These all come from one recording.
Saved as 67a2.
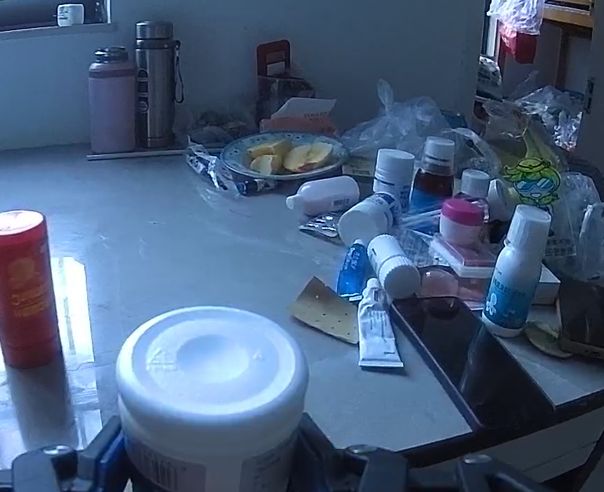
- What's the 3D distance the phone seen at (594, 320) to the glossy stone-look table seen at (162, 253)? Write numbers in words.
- Eighteen inches
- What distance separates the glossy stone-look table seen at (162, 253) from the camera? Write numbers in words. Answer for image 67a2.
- Twenty-one inches
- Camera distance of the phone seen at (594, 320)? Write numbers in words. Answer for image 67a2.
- Nineteen inches
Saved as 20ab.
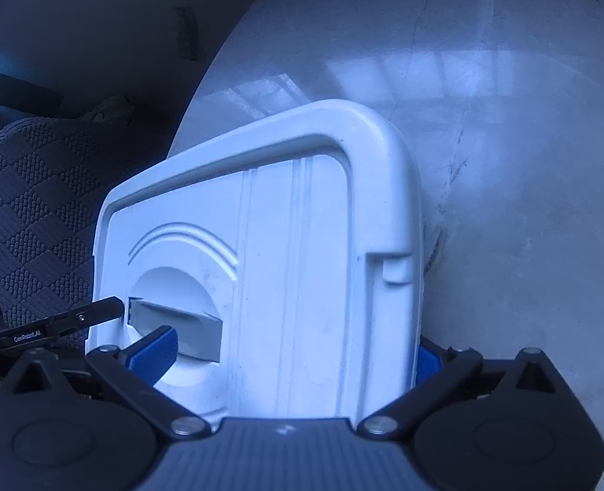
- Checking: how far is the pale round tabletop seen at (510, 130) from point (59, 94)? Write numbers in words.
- Thirty-one inches
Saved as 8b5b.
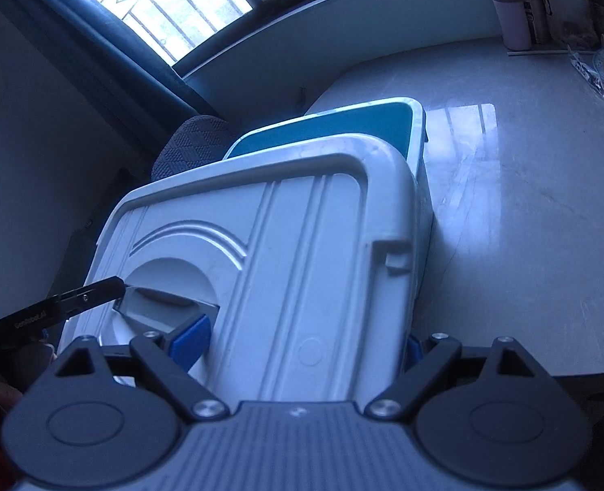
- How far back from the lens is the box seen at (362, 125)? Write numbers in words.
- Fourteen inches
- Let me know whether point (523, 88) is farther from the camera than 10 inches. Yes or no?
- Yes
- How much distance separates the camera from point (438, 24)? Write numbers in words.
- Twenty-four inches
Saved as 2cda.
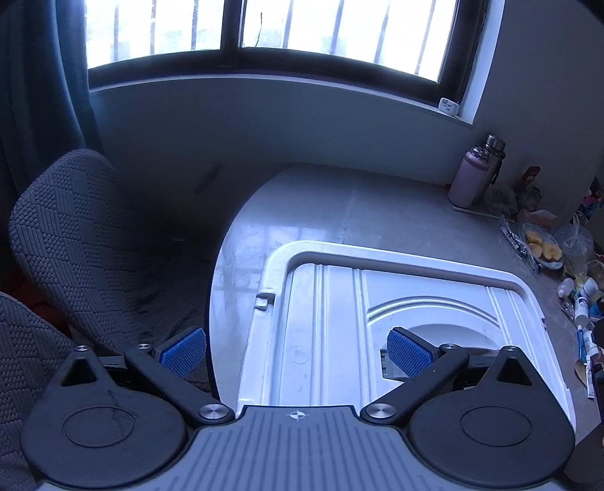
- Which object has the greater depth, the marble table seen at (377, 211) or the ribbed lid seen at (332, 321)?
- The marble table
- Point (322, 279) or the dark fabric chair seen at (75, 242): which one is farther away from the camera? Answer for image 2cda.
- The dark fabric chair seen at (75, 242)
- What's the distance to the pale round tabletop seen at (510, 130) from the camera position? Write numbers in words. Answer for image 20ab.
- Six inches
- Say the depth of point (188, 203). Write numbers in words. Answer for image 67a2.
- Twenty-six inches
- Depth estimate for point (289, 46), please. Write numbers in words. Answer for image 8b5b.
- Thirty-two inches
